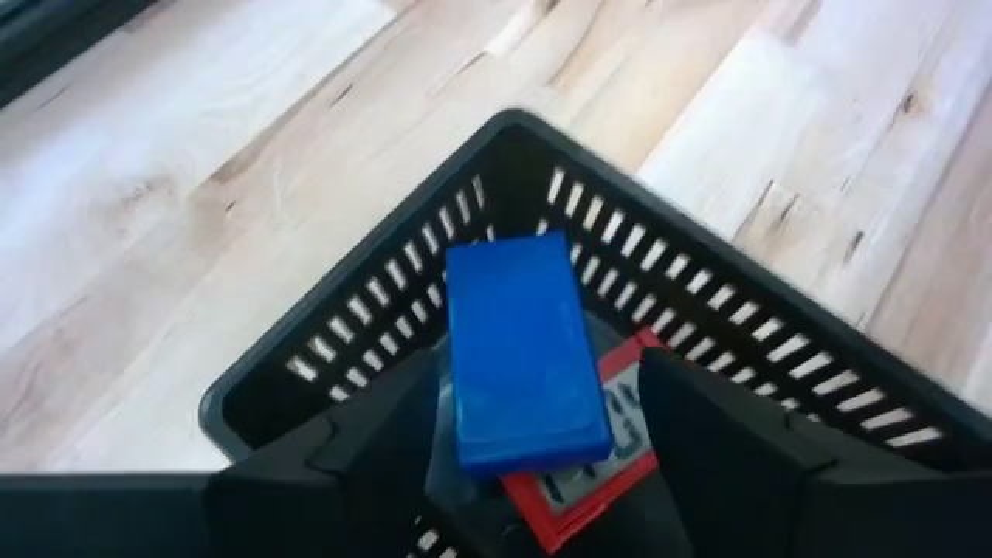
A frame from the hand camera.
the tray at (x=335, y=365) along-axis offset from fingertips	0.023 meters
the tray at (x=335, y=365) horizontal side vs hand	left
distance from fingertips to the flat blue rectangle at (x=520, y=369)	0.014 meters
